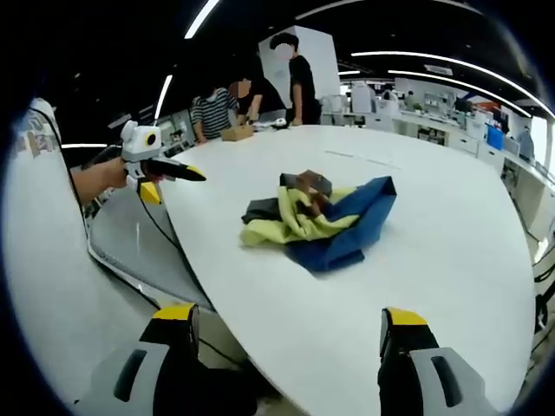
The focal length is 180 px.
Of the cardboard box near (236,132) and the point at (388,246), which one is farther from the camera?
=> cardboard box near (236,132)
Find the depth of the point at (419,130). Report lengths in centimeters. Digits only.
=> 327.2
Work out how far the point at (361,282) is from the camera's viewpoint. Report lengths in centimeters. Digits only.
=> 20.9
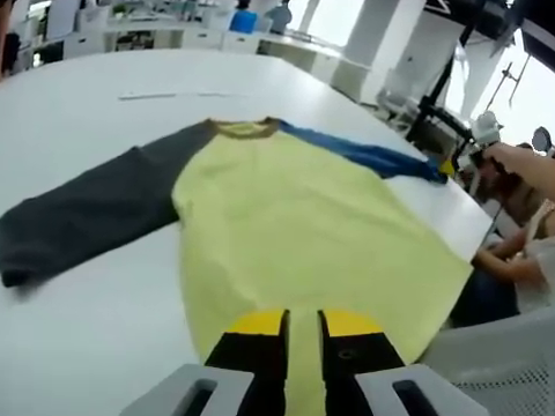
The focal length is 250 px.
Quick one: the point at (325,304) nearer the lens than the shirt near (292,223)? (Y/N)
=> Y.
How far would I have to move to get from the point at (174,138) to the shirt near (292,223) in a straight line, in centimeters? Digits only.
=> 22.3
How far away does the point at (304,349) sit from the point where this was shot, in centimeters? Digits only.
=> 16.6
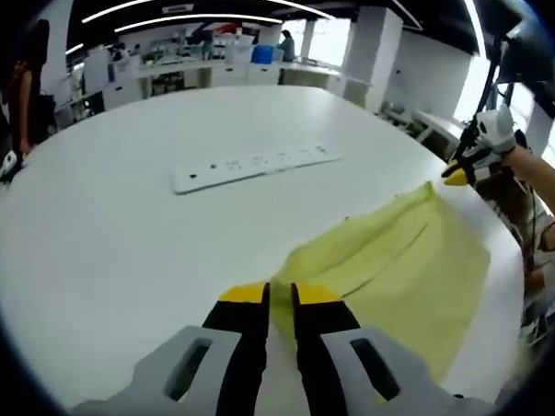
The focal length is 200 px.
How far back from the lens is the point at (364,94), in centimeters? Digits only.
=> 303.2
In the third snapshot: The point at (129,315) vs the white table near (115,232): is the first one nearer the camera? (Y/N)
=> Y.
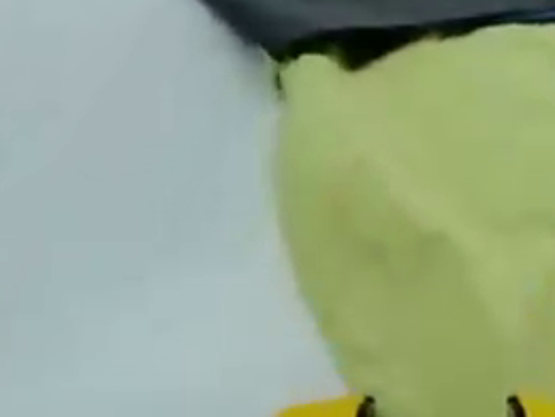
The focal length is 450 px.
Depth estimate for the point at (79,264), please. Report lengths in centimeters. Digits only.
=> 17.1
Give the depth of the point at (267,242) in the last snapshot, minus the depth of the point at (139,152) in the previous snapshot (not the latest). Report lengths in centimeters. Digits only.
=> -11.1
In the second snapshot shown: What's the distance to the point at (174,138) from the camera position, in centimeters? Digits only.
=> 33.4
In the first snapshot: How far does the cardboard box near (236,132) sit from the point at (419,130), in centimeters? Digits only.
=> 459.8
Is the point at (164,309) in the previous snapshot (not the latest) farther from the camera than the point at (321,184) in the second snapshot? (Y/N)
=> N.
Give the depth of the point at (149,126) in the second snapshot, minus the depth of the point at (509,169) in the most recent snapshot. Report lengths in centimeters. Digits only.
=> 16.9
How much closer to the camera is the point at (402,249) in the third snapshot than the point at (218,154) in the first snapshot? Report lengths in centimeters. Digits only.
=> 75.7
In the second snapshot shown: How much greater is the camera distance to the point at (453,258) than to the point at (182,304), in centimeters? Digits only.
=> 11.3
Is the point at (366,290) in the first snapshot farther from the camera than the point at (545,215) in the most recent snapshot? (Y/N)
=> Y.
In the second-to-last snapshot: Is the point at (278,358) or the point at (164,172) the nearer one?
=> point at (278,358)
